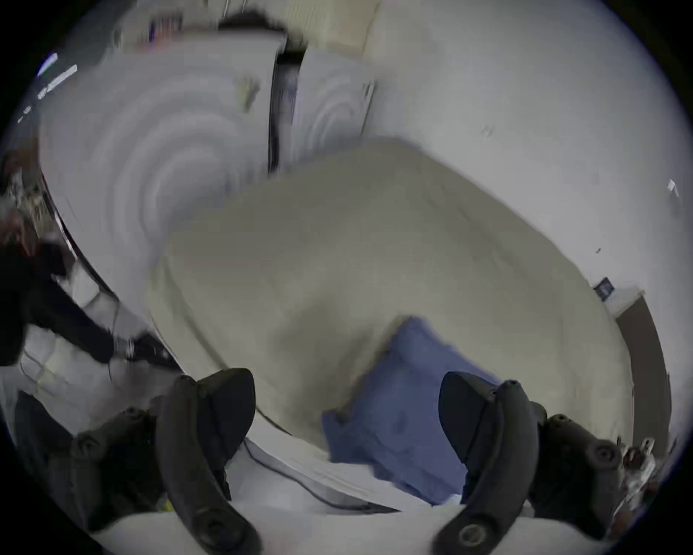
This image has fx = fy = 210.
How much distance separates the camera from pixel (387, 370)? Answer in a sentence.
The image puts pixel (387, 370) at a depth of 23.8cm.
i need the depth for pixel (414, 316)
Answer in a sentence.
The depth of pixel (414, 316) is 30.1cm.
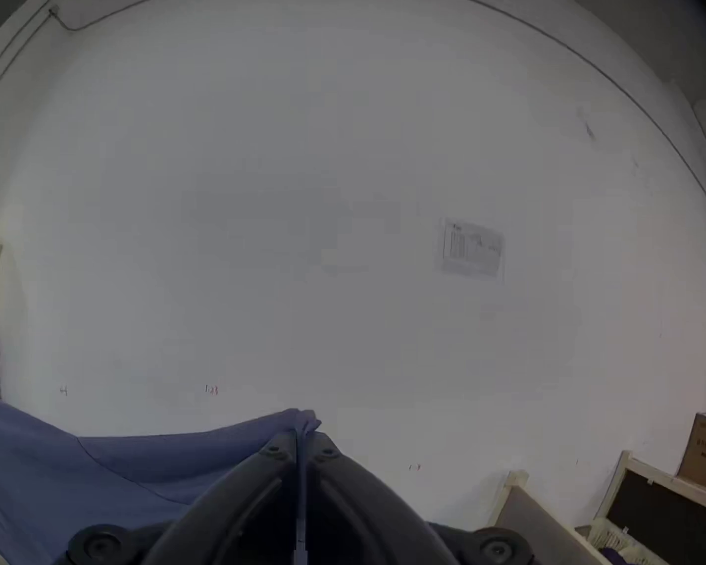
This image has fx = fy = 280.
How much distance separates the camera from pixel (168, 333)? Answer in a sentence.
The image puts pixel (168, 333) at a depth of 67.1cm.
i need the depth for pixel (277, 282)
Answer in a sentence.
The depth of pixel (277, 282) is 72.1cm.
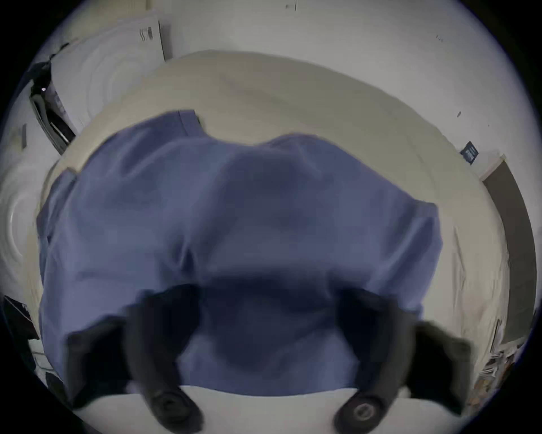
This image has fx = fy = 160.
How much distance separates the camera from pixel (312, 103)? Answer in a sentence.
The image puts pixel (312, 103) at a depth of 21.2cm.
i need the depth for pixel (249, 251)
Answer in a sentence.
The depth of pixel (249, 251) is 13.1cm.
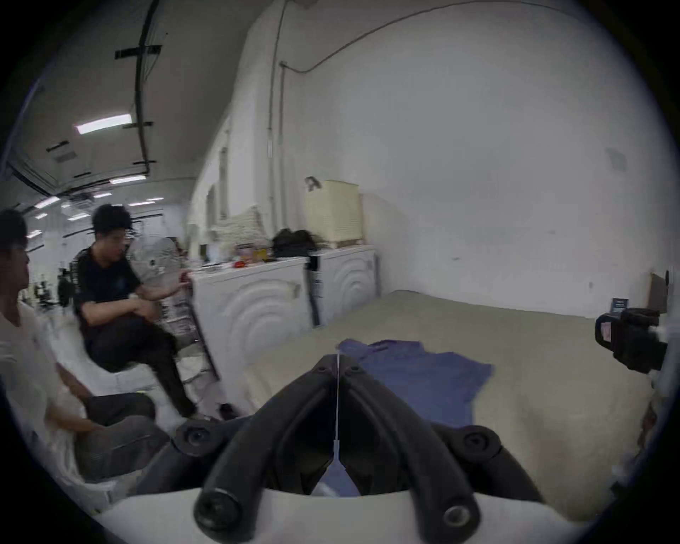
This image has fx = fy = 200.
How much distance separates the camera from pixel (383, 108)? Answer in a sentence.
The image puts pixel (383, 108) at a depth of 126.8cm.
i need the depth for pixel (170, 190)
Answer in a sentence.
The depth of pixel (170, 190) is 399.6cm.
